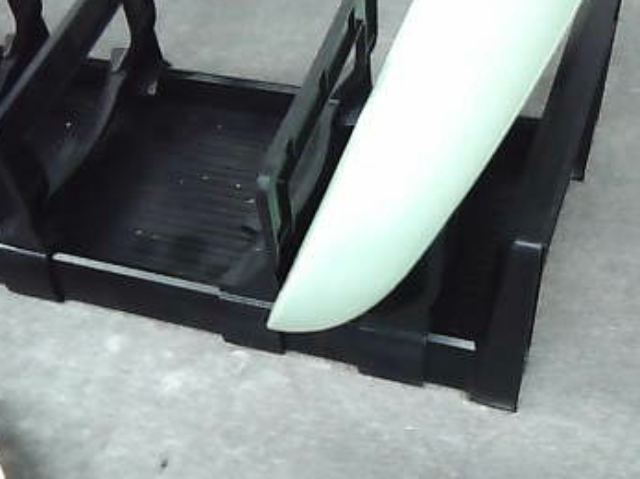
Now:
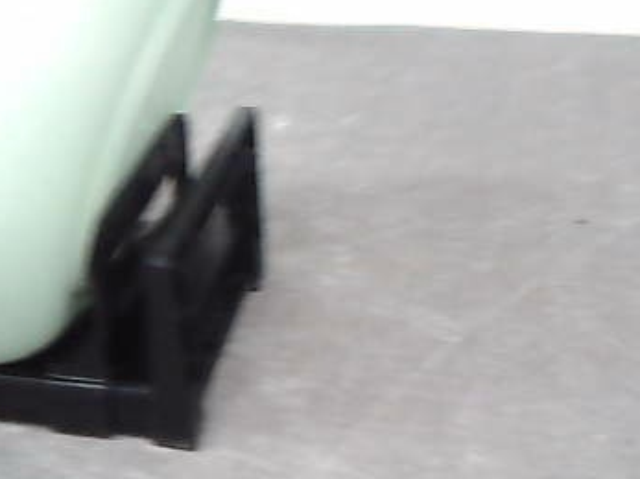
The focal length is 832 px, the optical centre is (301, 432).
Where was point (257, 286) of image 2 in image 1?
[584, 174]
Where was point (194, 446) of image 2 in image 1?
[515, 408]
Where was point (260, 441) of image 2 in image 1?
[592, 407]
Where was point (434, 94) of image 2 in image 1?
out of view
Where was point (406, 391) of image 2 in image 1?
out of view
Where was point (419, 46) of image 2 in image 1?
out of view
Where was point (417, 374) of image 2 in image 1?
out of view
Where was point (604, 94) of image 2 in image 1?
out of view
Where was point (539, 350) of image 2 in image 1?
out of view
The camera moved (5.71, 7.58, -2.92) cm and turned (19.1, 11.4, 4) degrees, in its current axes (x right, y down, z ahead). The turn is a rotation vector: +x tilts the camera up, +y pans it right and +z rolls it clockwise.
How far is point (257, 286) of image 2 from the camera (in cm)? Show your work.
Match in image 1: (584, 174)
Lens distortion: small
With the camera's turn undone = (584, 174) rotated by (-19.1, -11.4, -4) degrees = (392, 453)
Parallax in y = 453 − 286 = 167 px
Pixels from centre = 453 − 432 = 21 px
Depth = (focal length × move down − pixels from centre × move ahead) / parallax = (832 × 7.58 − 21 × (-2.92)) / 167 = (6306.56 − (-61.32)) / 167 = 6367.88 / 167 = 38.1 cm
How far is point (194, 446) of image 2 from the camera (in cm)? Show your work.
Match in image 1: (515, 408)
Lens distortion: small
With the camera's turn undone = (515, 408) rotated by (-19.1, -11.4, -4) degrees = (357, 681)
Parallax in y = 681 − 446 = 235 px
Pixels from centre = 681 − 432 = 249 px
Depth = (focal length × move down − pixels from centre × move ahead) / parallax = (832 × 7.58 − 249 × (-2.92)) / 235 = (6306.56 − (-727.08)) / 235 = 7033.64 / 235 = 29.9 cm
